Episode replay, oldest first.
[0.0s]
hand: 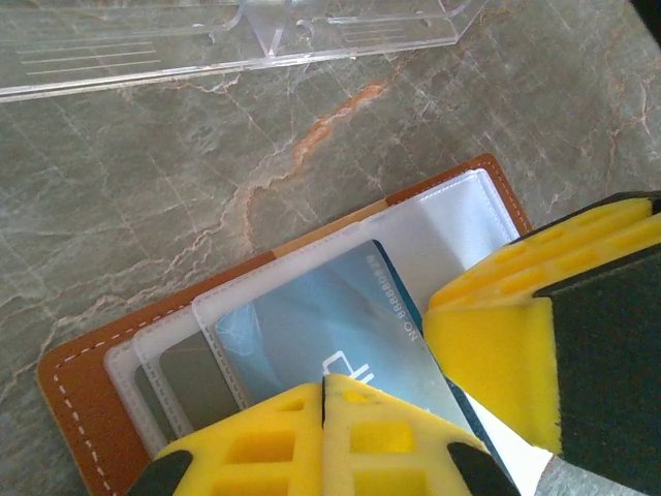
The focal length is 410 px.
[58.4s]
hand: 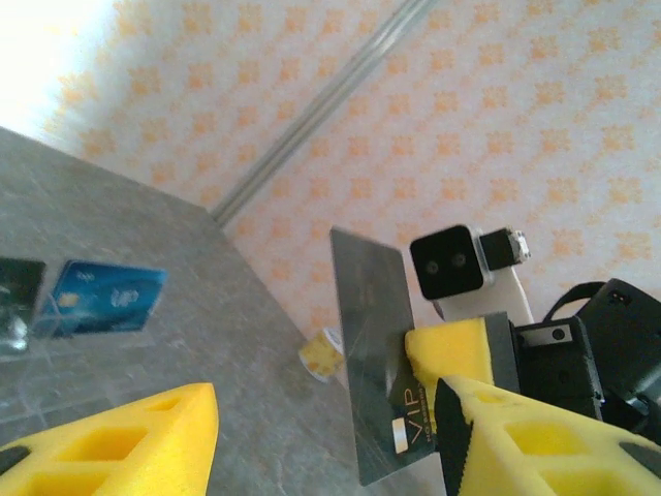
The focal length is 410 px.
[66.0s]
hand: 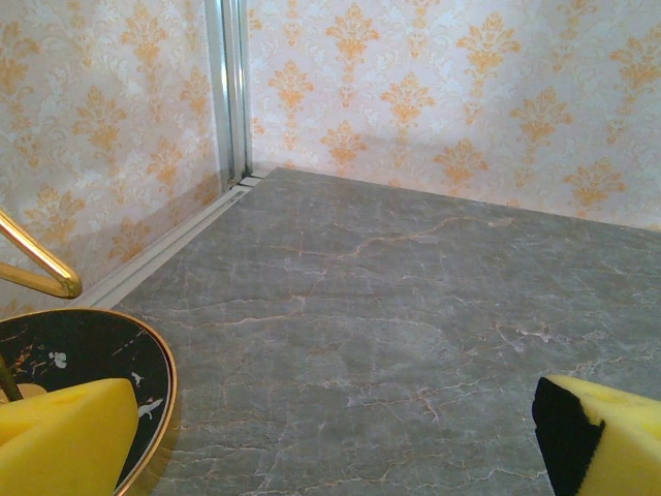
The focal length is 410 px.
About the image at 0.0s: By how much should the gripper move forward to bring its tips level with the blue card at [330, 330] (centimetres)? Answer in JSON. {"result_cm": 1.6}
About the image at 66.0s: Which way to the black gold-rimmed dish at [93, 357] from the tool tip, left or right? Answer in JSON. {"result": "left"}
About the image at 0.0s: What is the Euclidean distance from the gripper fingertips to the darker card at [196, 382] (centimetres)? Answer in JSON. {"result_cm": 3.0}
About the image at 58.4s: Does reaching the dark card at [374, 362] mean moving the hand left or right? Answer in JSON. {"result": "right"}
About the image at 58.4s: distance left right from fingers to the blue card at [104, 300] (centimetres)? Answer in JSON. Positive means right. {"right_cm": -15.6}
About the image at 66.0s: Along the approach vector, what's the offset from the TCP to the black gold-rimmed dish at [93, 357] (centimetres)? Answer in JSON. {"result_cm": 10.5}
